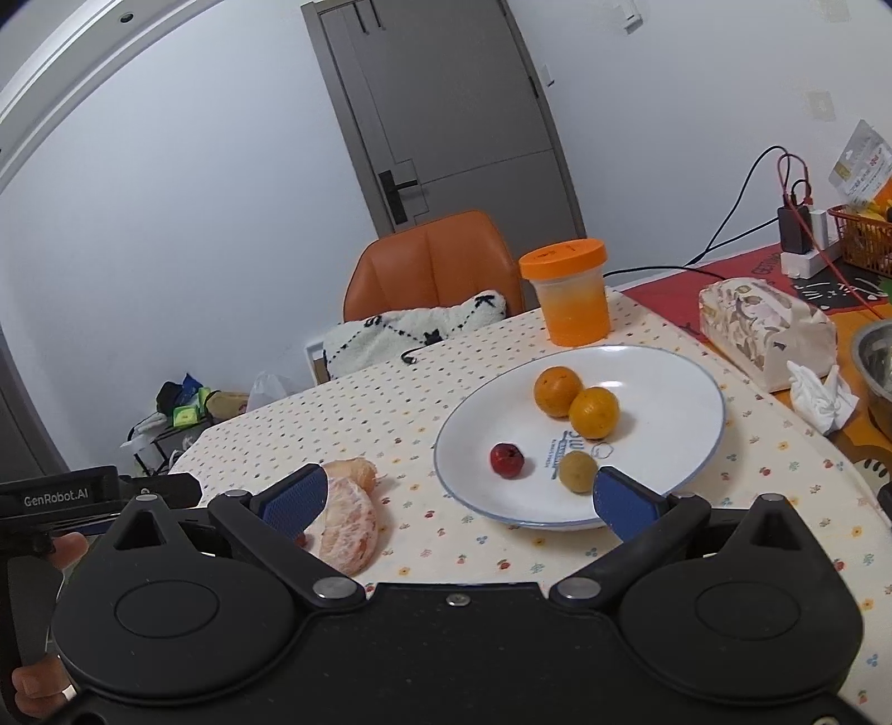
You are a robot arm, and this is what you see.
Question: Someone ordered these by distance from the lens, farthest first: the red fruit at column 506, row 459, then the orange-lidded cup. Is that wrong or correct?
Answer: Wrong

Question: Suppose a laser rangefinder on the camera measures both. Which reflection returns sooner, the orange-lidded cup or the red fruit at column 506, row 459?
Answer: The red fruit

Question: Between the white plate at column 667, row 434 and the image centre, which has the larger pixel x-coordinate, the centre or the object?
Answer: The object

